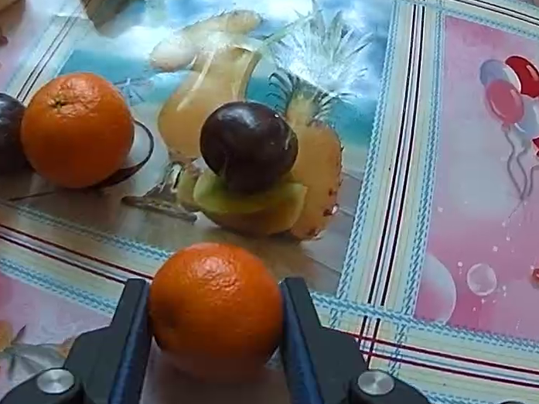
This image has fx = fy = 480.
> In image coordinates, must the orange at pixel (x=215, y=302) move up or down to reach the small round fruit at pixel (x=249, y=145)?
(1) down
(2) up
2
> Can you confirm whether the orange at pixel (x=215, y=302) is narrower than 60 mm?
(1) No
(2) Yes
2
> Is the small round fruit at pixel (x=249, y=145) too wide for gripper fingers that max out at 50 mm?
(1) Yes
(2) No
2
